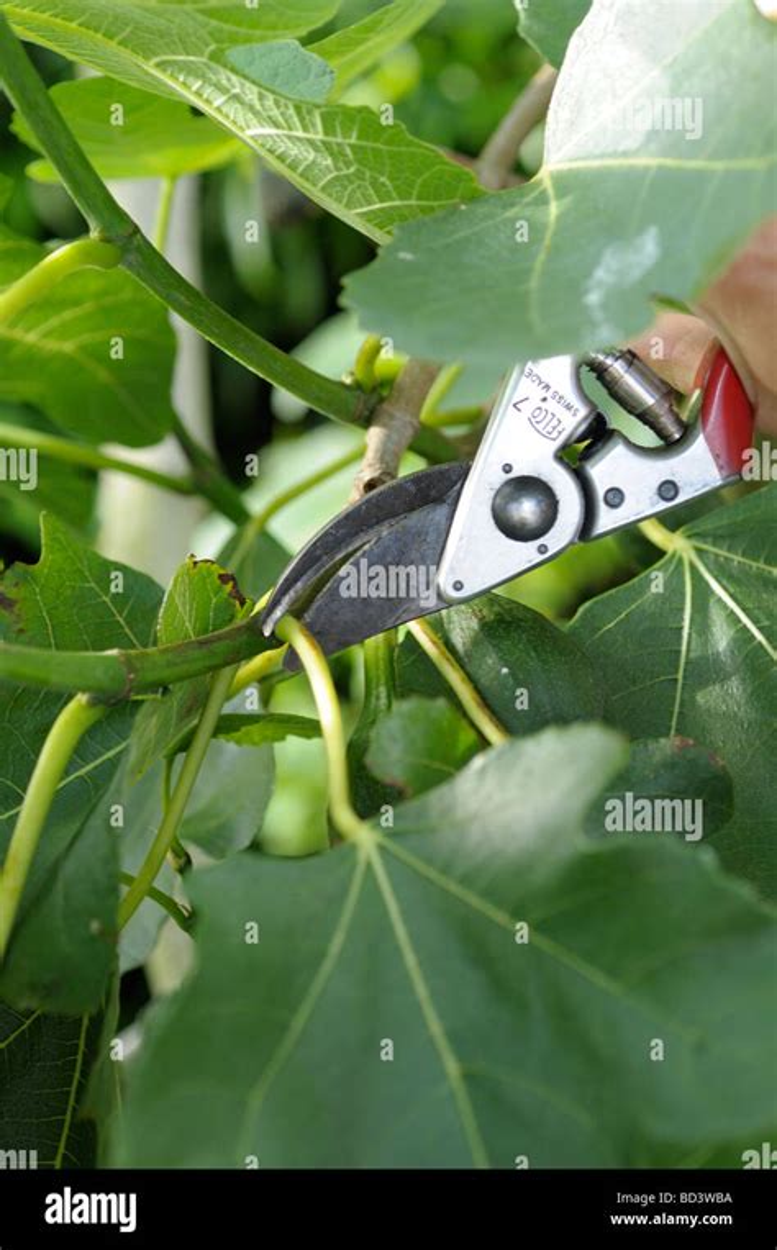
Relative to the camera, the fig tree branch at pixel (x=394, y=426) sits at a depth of 58.7 cm.
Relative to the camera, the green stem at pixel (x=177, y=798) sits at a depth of 49.9 cm.
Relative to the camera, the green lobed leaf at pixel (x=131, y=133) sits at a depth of 65.2 cm.
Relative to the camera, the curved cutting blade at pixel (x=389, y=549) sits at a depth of 52.5 cm.
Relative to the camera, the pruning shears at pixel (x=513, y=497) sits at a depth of 52.1 cm.
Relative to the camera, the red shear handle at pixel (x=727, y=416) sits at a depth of 53.6 cm.
